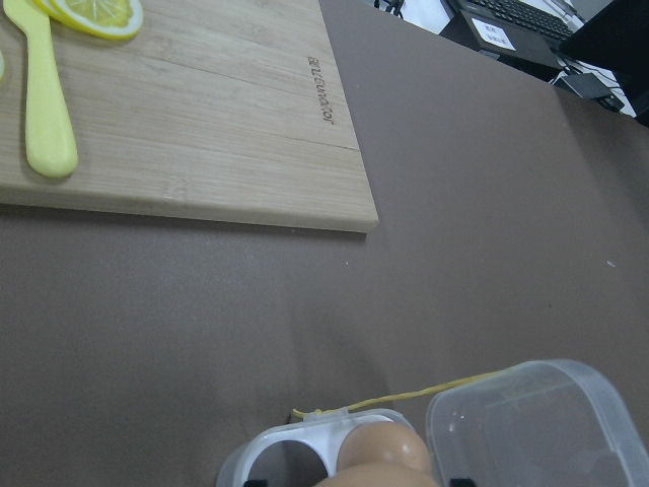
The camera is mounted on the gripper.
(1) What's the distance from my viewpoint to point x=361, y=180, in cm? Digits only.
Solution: 34.7
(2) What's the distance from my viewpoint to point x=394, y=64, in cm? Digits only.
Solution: 48.1
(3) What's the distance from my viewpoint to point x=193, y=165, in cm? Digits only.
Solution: 27.9
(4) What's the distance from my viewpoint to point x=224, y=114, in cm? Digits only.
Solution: 31.0
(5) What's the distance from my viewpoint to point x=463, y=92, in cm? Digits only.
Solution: 52.5
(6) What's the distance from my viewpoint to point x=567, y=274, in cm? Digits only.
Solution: 45.6
